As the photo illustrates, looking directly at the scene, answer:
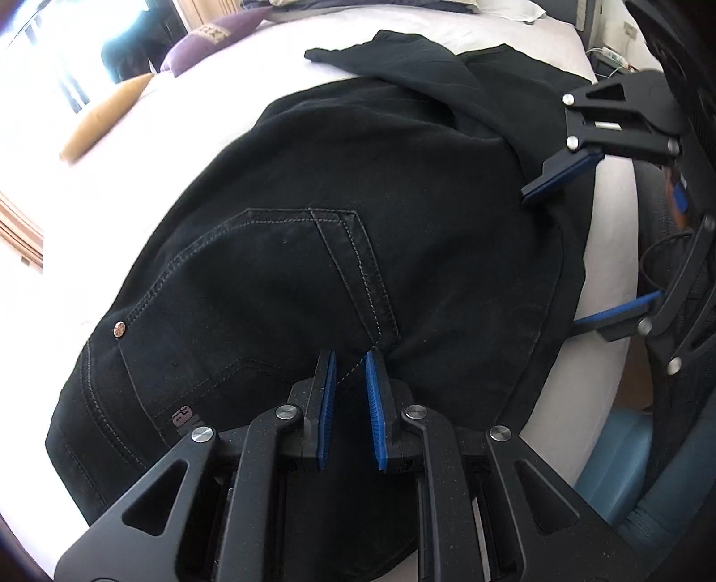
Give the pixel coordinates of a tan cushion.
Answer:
(103, 120)

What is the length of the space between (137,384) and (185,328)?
0.183 ft

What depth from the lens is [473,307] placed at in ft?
0.459

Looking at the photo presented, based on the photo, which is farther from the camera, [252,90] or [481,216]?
[252,90]

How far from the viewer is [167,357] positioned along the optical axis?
0.132 meters

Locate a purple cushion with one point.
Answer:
(210,35)

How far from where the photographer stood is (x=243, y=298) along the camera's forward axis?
0.136m

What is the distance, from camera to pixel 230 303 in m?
0.135

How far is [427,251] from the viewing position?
0.460 feet

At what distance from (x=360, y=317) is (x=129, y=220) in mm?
307

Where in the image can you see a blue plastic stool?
(617, 452)

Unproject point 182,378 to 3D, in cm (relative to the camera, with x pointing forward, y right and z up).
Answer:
(12.7, -9.3, -4.9)

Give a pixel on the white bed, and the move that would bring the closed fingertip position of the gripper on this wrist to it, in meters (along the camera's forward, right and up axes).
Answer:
[188,107], offset (0.222, -0.295, 0.361)

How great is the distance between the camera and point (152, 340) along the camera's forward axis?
137mm

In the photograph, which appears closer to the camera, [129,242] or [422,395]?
[422,395]

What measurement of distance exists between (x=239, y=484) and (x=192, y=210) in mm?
166

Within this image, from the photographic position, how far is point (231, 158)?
0.526 feet

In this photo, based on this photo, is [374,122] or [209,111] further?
[209,111]

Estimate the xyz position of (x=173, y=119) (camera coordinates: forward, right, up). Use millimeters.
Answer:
(345, -316, 300)

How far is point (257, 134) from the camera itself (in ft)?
0.537

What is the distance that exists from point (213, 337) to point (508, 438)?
13.8cm
